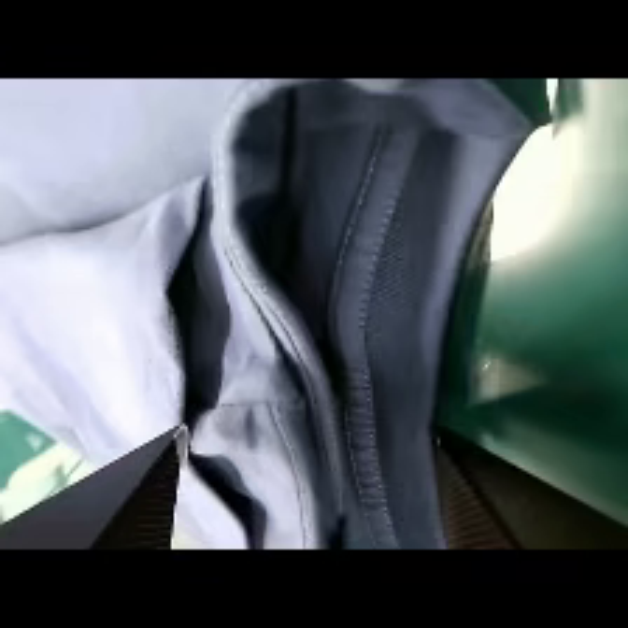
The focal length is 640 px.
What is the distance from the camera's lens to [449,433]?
16.8cm

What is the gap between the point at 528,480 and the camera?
133 millimetres

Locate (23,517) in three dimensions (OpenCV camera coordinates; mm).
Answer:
(-43, 29, 111)

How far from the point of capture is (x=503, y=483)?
0.132 m

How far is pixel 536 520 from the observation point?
11.7cm

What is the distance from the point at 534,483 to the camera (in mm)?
132

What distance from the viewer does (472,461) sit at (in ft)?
0.475

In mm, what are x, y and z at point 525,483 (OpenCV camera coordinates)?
(52, 28, 132)

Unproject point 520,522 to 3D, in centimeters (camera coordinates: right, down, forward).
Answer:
(4.6, 3.2, 12.0)

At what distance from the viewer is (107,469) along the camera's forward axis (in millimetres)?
136

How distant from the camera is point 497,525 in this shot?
0.129 metres

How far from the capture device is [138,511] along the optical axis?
130mm
